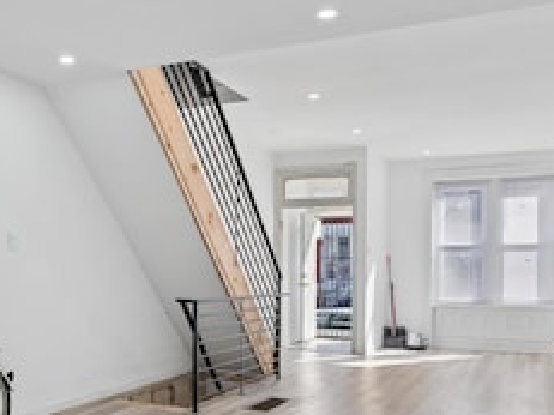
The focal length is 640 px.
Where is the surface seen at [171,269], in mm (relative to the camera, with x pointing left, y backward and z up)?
(1088, -6246, -634)

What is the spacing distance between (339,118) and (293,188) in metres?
3.47

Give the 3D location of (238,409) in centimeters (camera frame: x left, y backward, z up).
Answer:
(36, -532, -173)

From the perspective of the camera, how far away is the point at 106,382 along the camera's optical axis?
554 cm

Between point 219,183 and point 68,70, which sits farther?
point 219,183

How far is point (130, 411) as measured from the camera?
498 centimetres

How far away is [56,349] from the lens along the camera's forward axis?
4.93 m

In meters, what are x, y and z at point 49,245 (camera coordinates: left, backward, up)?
(1.89, -4.99, -0.32)

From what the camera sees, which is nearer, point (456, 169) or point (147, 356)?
point (147, 356)

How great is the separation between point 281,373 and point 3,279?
3.85 m

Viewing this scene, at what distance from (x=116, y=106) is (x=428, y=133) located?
15.2ft

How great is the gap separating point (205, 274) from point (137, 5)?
3.10m

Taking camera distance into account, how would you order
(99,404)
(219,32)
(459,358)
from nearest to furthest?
1. (219,32)
2. (99,404)
3. (459,358)

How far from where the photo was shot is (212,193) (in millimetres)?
5882

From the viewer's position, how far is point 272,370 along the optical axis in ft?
23.0

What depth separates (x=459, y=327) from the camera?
10.00m

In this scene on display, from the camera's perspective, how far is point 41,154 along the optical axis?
4.99m

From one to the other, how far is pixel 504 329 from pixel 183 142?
6.34 m

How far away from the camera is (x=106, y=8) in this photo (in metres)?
3.59

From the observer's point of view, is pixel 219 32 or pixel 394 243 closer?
pixel 219 32

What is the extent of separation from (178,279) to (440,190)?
529cm

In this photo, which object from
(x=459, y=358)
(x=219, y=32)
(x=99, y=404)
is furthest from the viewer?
(x=459, y=358)

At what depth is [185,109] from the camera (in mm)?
5796
